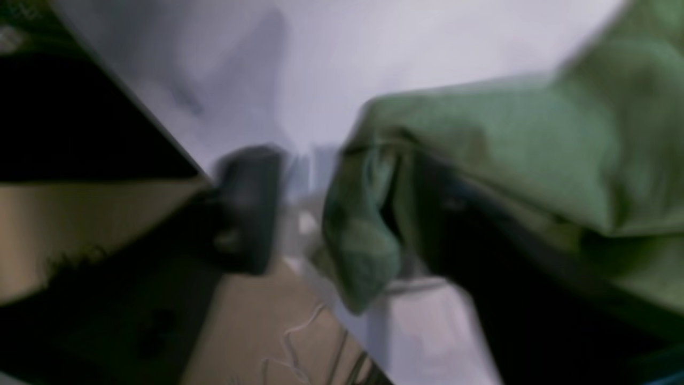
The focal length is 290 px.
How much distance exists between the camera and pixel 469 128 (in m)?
0.170

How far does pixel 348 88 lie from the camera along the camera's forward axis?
0.723 ft

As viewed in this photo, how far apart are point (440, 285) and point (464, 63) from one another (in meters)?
0.154

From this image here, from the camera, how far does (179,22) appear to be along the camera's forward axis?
0.883 feet

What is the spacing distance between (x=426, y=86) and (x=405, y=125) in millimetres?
39

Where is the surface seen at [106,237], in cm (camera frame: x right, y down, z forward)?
(-138.3, 26.1, 169.6)

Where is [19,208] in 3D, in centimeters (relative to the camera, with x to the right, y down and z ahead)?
(-227.2, 10.8, 201.7)

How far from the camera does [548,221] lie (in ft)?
0.532

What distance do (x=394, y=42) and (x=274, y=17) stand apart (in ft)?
0.332

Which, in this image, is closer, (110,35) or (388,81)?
(388,81)

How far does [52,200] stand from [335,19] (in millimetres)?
2486

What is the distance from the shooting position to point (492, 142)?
0.544 ft

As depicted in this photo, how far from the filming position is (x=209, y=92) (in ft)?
0.878

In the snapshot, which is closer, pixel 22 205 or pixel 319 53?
pixel 319 53

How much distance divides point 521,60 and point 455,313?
0.175 meters

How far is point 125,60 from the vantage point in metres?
0.304

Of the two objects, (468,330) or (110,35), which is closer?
(468,330)

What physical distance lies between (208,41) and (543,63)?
261 mm

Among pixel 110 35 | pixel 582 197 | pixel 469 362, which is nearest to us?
pixel 582 197

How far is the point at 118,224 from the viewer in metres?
1.639

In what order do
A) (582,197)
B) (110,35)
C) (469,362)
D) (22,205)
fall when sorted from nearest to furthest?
(582,197) → (469,362) → (110,35) → (22,205)

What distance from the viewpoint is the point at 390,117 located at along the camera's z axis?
191mm

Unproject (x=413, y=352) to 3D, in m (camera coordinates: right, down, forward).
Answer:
(0.055, 0.125, 0.229)
